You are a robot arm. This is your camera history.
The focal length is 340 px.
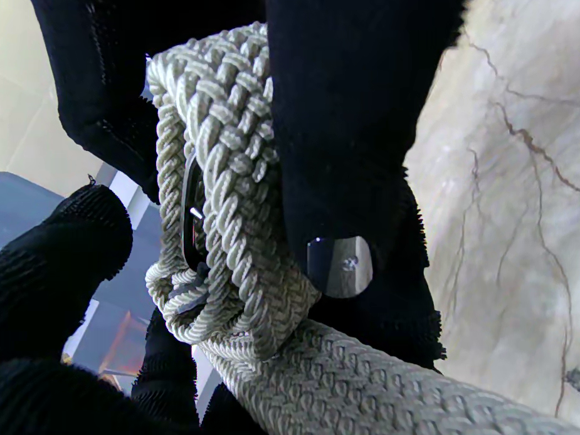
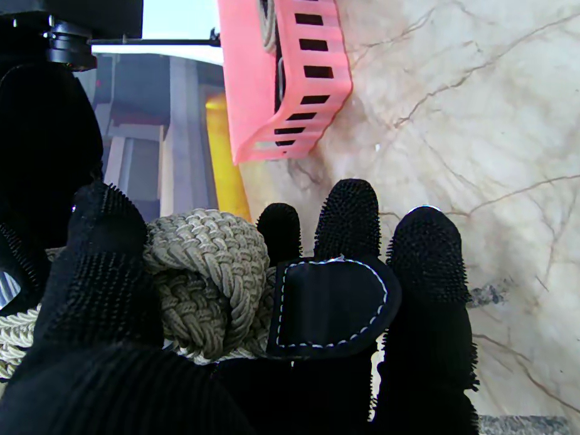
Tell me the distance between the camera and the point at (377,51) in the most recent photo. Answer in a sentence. The point at (377,51) in the most recent photo has a depth from the camera of 241 mm.
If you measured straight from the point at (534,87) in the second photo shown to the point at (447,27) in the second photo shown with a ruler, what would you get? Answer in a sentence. In the real scene, the point at (534,87) in the second photo shown and the point at (447,27) in the second photo shown are separated by 61 mm, point to point.
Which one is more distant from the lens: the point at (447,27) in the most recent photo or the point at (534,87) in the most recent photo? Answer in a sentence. Comparing the point at (534,87) in the most recent photo and the point at (447,27) in the most recent photo, the more distant object is the point at (447,27) in the most recent photo.
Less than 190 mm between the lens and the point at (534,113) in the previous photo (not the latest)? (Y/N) N
